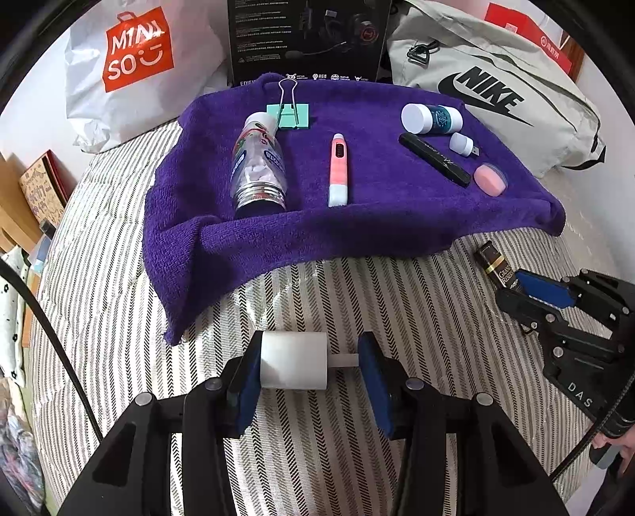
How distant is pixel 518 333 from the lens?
0.129 metres

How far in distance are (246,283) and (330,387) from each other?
7.5 cm

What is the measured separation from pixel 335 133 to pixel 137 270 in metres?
0.207

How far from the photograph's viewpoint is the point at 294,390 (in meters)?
0.114

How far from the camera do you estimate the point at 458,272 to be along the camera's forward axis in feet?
0.489

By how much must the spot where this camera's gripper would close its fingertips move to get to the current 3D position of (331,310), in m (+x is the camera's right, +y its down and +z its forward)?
(0.010, -0.015, 0.004)

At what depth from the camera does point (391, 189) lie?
0.572 ft

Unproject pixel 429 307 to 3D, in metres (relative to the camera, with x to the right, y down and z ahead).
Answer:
(0.071, 0.020, 0.137)

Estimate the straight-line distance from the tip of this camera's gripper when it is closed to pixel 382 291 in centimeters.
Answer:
4.9

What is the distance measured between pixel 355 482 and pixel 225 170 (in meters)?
0.229

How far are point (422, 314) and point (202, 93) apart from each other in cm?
34.6

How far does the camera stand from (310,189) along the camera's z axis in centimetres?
16.9

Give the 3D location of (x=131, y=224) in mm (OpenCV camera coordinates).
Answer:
(-153, -43, 160)

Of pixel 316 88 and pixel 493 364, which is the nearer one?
pixel 493 364

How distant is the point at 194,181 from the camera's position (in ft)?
0.480

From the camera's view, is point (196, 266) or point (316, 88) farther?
point (316, 88)

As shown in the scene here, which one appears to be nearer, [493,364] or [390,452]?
[390,452]

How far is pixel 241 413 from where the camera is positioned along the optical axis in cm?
6.8

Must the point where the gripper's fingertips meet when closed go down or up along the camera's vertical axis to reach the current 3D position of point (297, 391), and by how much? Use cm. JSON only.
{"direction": "down", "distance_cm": 2.4}

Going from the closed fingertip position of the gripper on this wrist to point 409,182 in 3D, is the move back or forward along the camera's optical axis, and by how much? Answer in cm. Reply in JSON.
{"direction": "forward", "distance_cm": 4.9}

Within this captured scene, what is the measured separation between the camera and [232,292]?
137mm

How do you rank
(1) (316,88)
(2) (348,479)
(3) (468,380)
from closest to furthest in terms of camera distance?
(2) (348,479)
(3) (468,380)
(1) (316,88)

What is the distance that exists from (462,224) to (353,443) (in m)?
0.143

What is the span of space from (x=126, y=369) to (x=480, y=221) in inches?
9.91

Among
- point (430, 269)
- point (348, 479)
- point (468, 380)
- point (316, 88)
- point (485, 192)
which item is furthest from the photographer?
point (316, 88)

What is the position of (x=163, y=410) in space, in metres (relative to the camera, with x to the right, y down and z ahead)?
(-0.053, 0.047, 0.064)

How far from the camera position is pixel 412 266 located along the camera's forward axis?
15.0 centimetres
